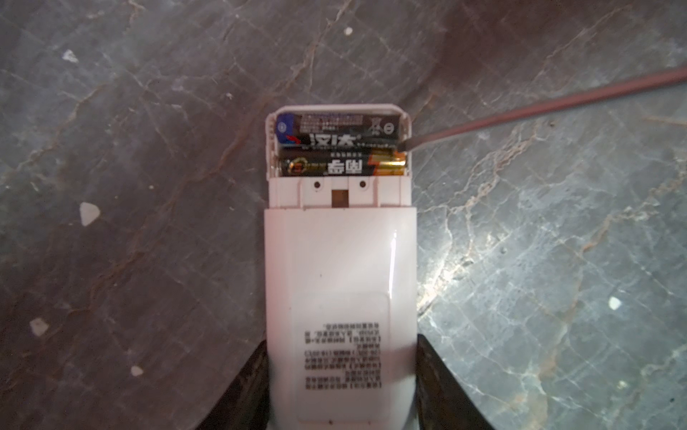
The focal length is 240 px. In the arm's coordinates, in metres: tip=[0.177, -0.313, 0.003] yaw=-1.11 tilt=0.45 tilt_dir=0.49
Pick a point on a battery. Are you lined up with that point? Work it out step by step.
Battery: at (363, 162)
Spot straight below the gripper: (338, 353)
Gap right in the image ≈ 0.009 m
Gap up in the image ≈ 0.068 m
Image right, in the arm's axes = (cos(yaw), sin(yaw)) = (cos(-1.11), sin(-1.11)) = (0.445, -0.896)
Image up, in the arm's axes = (-sin(yaw), cos(yaw)) = (0.896, 0.445)
Move = gap right × image right + gap up × image up = 0.009 × (0.445, -0.896) + 0.068 × (0.896, 0.445) = (0.065, 0.022) m
New position = tip + move = (0.177, -0.313) + (0.065, 0.022) = (0.242, -0.291) m
Distance to move = √(0.065² + 0.022²) = 0.069 m
Lined up (within 0.02 m)? 0.069 ≥ 0.02, so no
